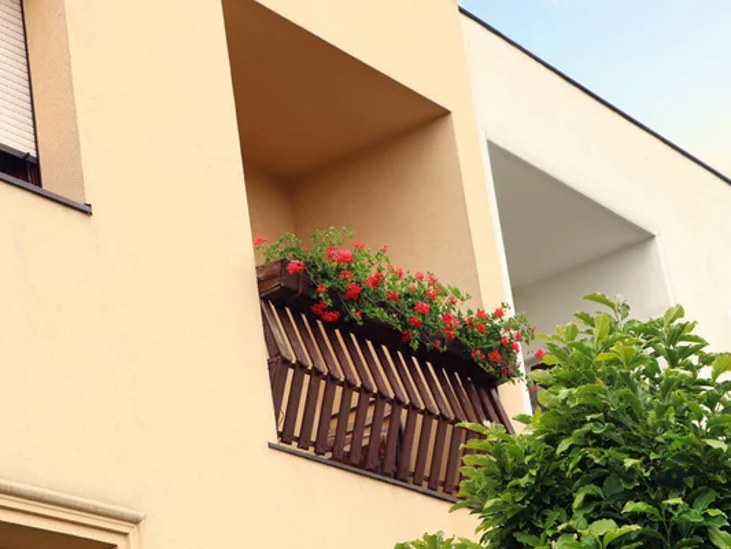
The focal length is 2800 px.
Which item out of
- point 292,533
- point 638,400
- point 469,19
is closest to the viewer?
point 638,400

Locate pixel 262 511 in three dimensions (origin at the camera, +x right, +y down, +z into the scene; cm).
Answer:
(-55, 126, 1485)

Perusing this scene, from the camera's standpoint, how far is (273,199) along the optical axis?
22009 mm

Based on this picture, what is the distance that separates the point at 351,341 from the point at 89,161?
283cm

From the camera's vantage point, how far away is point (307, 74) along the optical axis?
19854 mm

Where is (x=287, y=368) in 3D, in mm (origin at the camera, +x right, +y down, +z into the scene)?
(-446, 536, 15964)

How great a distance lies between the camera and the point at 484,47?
22.5m

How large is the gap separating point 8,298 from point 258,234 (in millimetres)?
8271

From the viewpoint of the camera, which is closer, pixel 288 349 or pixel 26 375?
pixel 26 375

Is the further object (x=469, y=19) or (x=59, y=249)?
(x=469, y=19)

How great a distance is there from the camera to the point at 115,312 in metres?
14.3

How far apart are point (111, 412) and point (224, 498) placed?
101 centimetres

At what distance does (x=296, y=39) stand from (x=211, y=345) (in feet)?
14.1

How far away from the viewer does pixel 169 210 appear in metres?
15.5

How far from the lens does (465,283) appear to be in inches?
784

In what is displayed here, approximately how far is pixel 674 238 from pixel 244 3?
8.41m

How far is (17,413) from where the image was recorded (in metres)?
13.0

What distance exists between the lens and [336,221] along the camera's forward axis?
21667 mm

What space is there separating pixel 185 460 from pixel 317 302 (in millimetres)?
2540

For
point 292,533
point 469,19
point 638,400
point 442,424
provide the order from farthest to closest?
point 469,19
point 442,424
point 292,533
point 638,400

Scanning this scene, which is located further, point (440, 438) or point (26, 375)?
point (440, 438)

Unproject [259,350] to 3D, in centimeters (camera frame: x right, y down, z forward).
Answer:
(-60, 43, 1579)

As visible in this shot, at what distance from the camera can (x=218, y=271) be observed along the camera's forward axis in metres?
15.7
